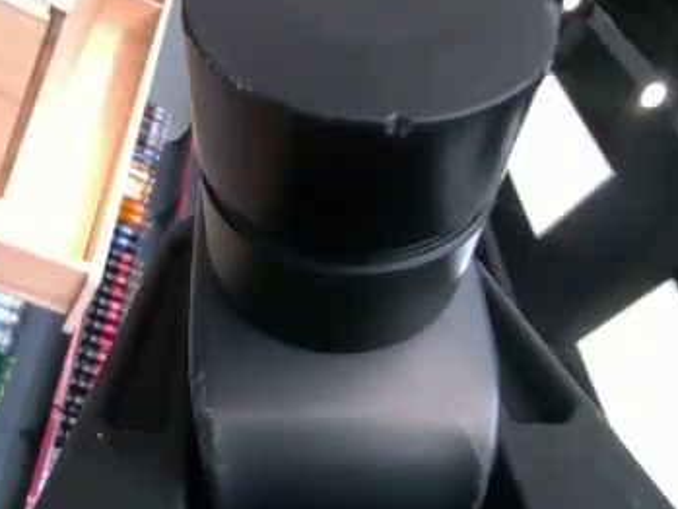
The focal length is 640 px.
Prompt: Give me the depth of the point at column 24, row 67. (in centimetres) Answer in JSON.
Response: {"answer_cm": 76.5}

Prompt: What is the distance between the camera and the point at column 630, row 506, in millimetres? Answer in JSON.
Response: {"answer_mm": 74}

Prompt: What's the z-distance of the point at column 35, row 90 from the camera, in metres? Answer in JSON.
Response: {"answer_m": 0.762}

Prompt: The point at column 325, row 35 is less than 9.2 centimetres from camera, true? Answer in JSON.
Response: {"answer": true}

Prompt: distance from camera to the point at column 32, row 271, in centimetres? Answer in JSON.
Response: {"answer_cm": 96.4}

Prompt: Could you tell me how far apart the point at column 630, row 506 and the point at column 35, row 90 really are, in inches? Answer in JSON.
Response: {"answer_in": 33.0}

